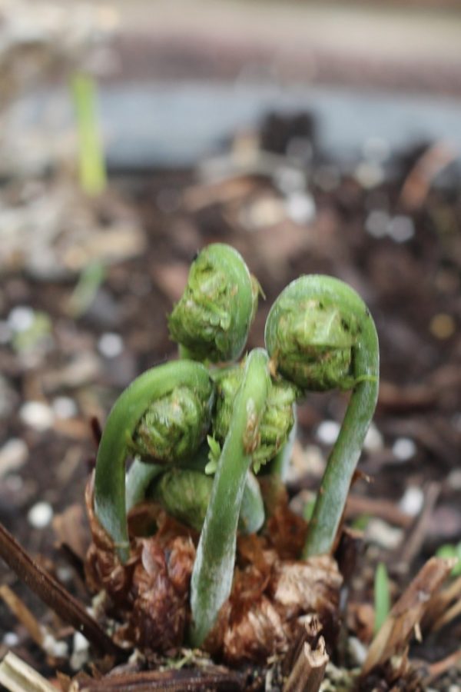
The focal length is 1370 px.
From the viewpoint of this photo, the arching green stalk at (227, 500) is 28.6 cm away.
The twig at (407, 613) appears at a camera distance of 32.9 cm.
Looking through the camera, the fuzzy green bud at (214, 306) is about 29.2 cm away.
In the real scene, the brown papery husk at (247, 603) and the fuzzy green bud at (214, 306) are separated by 7.3 cm, point to point.
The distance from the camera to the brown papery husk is 31.7 cm.
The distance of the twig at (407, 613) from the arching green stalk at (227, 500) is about 6.9 cm.
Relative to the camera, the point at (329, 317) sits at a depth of 28.2 cm.
